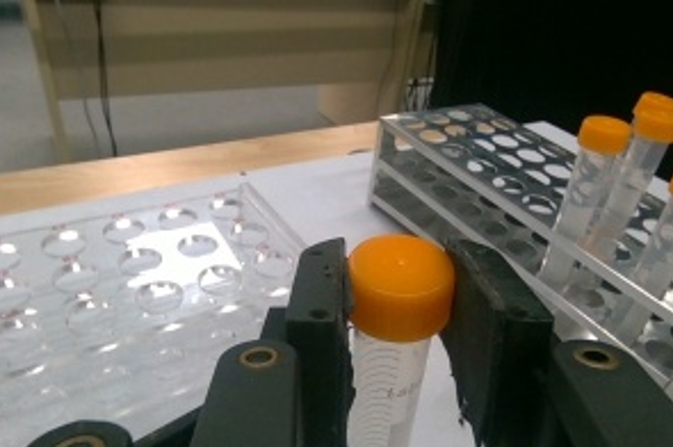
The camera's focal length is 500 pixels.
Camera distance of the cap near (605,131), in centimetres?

22.2 cm

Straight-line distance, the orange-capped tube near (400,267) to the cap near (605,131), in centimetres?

17.4 cm

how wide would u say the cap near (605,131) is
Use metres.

0.021 m

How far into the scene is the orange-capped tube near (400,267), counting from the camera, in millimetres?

99 mm

